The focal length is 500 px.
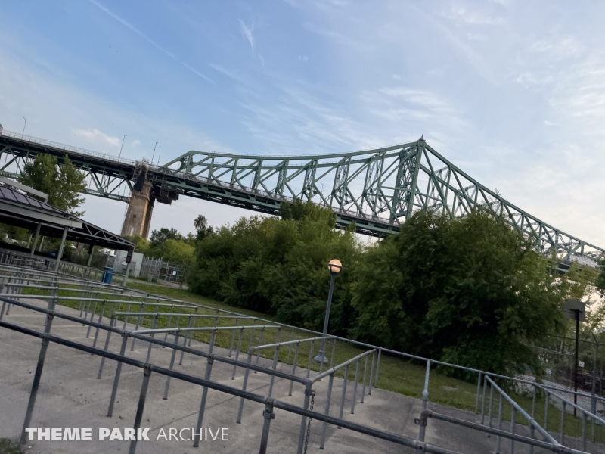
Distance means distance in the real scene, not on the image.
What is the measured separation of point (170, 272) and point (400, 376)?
39.0 meters

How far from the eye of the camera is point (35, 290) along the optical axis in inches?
588

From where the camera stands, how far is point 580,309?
1230 centimetres

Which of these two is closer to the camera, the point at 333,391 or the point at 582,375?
the point at 333,391

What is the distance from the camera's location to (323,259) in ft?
92.0

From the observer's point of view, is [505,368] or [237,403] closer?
[237,403]

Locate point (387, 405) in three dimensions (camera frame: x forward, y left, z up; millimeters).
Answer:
(8891, -1523, -3202)

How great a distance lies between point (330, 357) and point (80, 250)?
59260 mm

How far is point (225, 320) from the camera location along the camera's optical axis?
59.4 ft

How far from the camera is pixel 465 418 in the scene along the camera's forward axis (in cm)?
949

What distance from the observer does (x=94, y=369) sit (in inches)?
247

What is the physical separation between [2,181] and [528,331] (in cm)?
2666

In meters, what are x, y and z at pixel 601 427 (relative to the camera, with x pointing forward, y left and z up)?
(5.98, -3.60, -2.42)

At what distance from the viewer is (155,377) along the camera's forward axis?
6.64 m

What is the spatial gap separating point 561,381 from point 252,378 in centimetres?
1190

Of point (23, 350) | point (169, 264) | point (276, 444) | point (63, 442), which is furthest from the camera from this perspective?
point (169, 264)

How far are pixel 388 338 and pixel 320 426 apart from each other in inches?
527

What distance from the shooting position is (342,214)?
79750 millimetres

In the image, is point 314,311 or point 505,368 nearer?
point 505,368

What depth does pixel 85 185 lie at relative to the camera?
151 feet

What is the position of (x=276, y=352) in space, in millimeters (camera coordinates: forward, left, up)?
(6875, 361, -1733)

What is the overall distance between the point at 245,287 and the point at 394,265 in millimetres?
14286

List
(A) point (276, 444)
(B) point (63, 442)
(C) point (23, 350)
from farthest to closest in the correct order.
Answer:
(C) point (23, 350) > (A) point (276, 444) > (B) point (63, 442)
